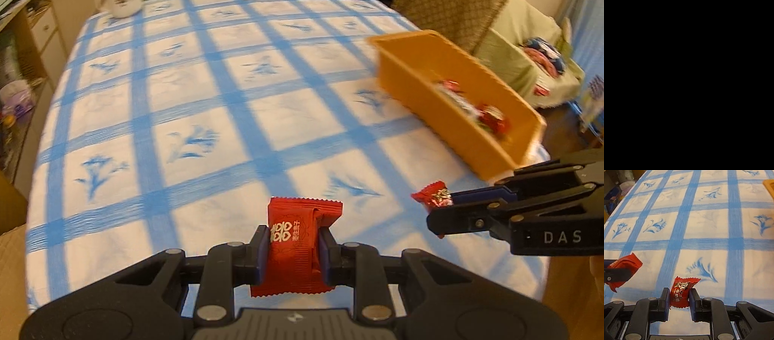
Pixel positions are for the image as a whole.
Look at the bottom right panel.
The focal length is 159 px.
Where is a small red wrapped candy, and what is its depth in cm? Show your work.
Pixel: (681, 292)
Opposite edges: (677, 308), (688, 278)
Apparent size = sqrt((688 - 677)^2 + (308 - 278)^2) = 32 px
True size ≈ 3.0 cm
Distance from the camera = focal length * true size / apparent size = 159 * 3.0 / 32 = 14.9 cm
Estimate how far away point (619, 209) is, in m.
0.48
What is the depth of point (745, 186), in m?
0.36
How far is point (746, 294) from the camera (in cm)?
21.2
